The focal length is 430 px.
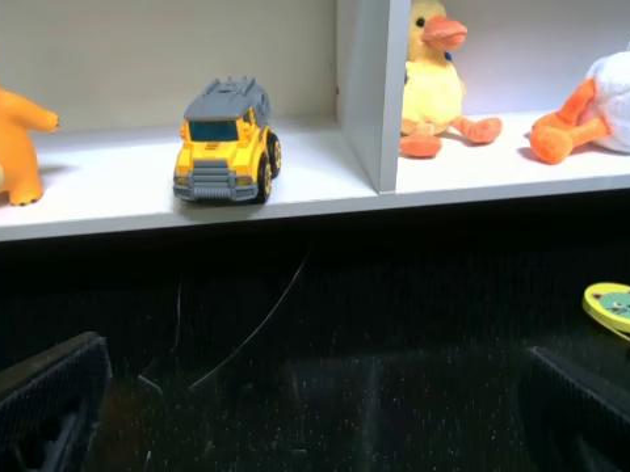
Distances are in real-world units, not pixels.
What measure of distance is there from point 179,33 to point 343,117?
0.598 feet

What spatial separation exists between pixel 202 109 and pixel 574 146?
0.923ft

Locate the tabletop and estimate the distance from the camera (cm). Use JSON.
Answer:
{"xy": [406, 380], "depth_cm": 28.0}

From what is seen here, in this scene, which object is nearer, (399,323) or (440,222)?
(399,323)

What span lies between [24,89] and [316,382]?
16.18 inches

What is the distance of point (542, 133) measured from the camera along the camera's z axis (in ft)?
1.098

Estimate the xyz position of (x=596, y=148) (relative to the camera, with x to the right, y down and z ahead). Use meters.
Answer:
(0.226, -0.070, 0.354)

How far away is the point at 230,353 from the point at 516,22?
39.5 centimetres

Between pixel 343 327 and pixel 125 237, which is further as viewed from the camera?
pixel 125 237

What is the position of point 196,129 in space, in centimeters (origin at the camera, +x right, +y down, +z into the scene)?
(-7.6, -6.9, 26.9)

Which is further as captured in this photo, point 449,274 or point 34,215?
point 449,274

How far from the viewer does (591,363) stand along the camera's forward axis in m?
0.289

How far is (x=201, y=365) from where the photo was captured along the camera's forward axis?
0.293 meters

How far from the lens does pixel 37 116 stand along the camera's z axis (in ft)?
0.986

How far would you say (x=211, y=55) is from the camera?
424 mm

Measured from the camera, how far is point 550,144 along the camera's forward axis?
332mm

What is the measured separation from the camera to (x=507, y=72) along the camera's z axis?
0.433m

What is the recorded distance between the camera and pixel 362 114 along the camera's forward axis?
32.6cm
